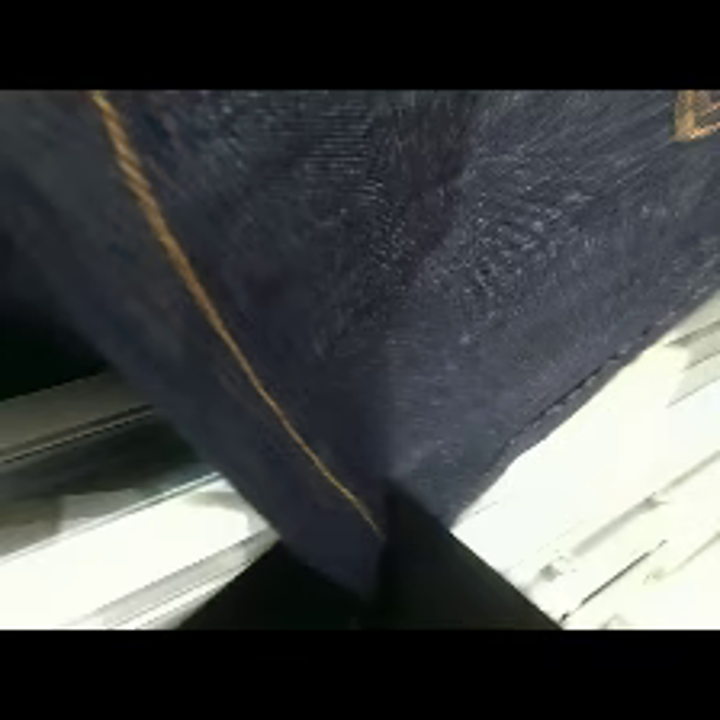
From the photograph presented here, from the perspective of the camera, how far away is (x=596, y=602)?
1.133 feet

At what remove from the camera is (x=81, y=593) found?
14.8 centimetres

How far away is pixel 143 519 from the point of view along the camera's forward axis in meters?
0.15

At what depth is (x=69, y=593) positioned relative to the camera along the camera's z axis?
0.478ft

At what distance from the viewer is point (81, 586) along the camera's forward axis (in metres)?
0.15
